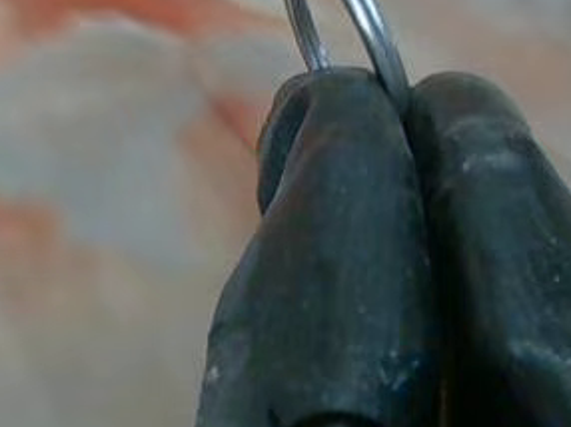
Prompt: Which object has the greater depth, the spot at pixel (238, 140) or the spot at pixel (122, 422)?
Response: The spot at pixel (122, 422).

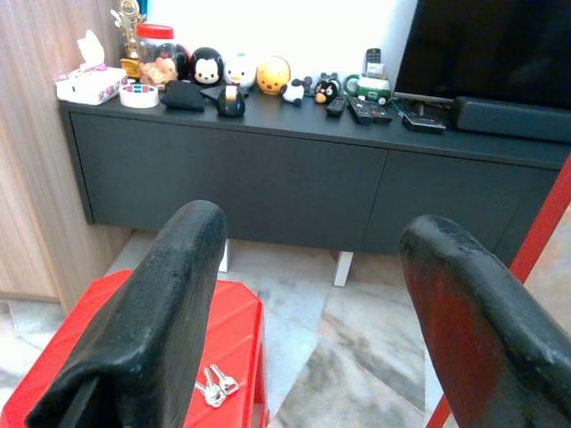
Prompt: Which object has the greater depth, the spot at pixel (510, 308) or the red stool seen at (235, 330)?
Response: The red stool seen at (235, 330).

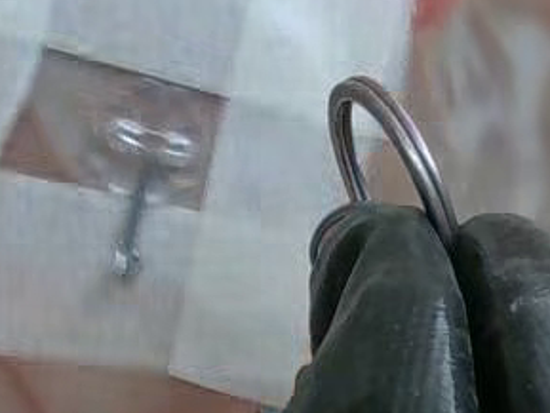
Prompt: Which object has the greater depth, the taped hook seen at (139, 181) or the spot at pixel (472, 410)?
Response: The taped hook seen at (139, 181).

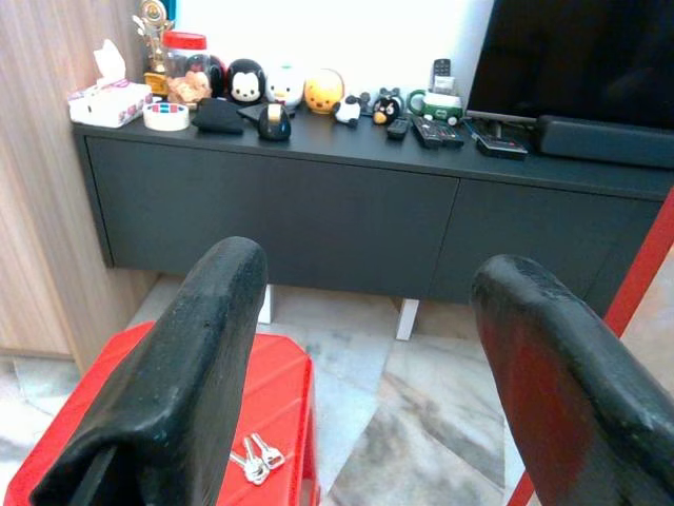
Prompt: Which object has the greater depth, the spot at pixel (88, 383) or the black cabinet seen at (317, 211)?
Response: The black cabinet seen at (317, 211).

